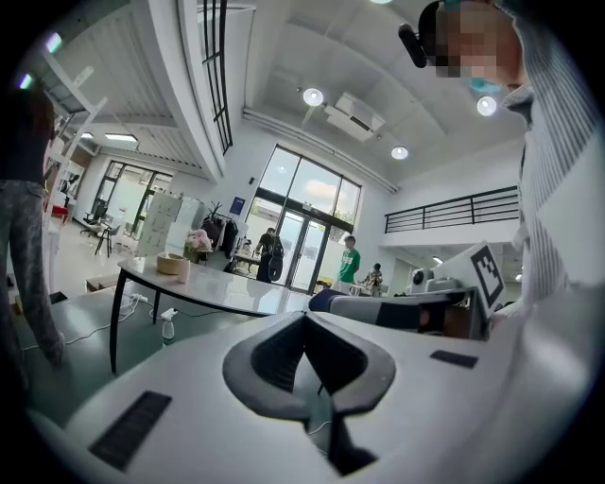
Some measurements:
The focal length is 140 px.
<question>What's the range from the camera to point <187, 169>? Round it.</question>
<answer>10 ft</answer>
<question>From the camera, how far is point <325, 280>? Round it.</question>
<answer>15 ft</answer>
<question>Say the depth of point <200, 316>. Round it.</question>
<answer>5 ft</answer>
